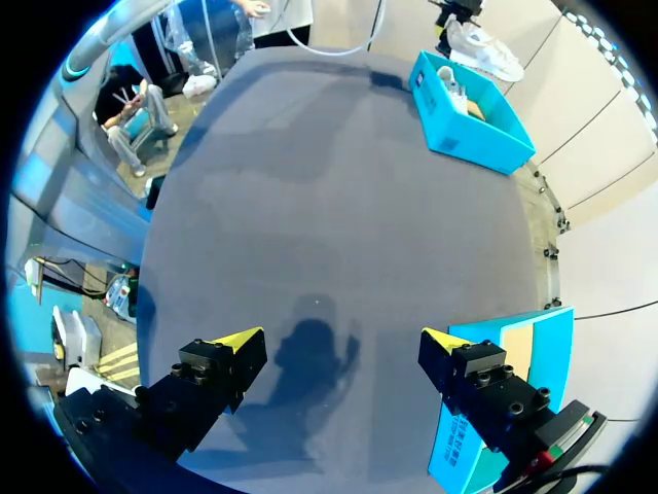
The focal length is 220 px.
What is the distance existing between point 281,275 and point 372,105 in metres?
0.49

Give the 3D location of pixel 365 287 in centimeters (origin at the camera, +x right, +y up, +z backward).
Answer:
(3.7, -5.8, -36.4)

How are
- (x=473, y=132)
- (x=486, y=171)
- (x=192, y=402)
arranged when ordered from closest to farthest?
(x=192, y=402) → (x=473, y=132) → (x=486, y=171)

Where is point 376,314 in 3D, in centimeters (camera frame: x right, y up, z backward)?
(5.6, -10.3, -35.4)

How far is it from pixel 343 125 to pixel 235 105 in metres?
0.32

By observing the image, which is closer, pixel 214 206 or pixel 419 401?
pixel 419 401

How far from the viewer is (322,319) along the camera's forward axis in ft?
1.12

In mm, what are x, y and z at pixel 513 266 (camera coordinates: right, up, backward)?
(420, -32, -415)

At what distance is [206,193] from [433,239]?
0.47 meters

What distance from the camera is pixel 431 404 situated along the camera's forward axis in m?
0.32

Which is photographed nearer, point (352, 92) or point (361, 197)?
point (361, 197)

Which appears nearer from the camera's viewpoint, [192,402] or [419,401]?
[192,402]

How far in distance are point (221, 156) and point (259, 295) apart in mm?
324

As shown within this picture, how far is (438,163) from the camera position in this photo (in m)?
0.46

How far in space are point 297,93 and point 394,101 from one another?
0.908ft

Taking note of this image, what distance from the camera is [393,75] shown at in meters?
0.55

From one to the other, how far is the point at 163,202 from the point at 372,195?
1.532ft

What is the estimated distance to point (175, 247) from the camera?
337 mm

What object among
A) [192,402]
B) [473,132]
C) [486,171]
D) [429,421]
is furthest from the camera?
[486,171]

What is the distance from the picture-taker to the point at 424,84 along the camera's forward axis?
445mm

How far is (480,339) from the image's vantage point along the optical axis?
10.37 inches

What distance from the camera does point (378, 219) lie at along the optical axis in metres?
0.40

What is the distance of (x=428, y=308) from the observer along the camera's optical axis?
1.203 feet
